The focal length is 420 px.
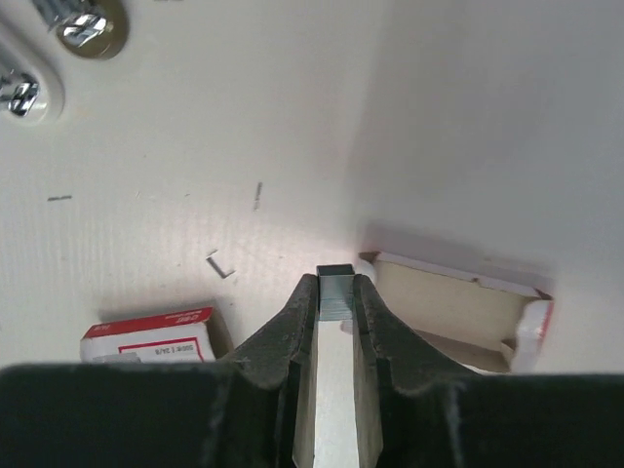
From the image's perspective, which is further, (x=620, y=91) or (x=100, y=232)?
(x=100, y=232)

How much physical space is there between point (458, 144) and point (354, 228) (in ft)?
0.173

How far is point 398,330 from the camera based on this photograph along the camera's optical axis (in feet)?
0.306

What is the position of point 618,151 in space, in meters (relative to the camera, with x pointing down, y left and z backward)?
(-0.030, -0.111, -0.143)

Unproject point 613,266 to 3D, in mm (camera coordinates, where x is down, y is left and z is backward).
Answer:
(13, -119, -155)

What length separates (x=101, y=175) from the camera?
191mm

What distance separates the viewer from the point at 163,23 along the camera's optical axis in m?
0.164

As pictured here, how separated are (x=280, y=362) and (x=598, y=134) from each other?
0.460ft

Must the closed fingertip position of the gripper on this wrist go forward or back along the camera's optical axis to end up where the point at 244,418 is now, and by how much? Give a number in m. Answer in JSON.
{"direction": "back", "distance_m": 0.108}

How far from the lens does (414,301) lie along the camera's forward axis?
0.582 ft

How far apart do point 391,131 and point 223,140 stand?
6.8 cm

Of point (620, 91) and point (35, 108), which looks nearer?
point (620, 91)

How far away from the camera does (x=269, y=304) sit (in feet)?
0.637

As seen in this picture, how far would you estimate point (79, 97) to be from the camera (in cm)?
18.2

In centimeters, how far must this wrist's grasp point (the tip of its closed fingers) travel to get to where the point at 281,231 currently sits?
4.3

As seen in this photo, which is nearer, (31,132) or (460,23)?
(460,23)

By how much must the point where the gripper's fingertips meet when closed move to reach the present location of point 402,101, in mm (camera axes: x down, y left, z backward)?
(-66, -25, -5)

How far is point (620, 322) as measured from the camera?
0.162 m

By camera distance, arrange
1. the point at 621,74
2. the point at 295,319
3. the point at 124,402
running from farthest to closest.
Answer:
the point at 621,74, the point at 295,319, the point at 124,402

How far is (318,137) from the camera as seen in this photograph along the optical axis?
0.165 m

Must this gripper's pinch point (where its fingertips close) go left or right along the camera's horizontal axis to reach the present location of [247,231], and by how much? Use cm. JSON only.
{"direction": "left", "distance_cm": 3.7}

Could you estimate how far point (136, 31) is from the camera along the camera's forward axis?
0.167m

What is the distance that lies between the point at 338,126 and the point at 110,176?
10.4cm

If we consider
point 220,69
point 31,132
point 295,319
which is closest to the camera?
point 295,319

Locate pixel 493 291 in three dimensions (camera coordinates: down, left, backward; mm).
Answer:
(24, -76, -168)

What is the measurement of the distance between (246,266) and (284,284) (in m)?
0.019

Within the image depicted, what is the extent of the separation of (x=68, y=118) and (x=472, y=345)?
0.655 ft
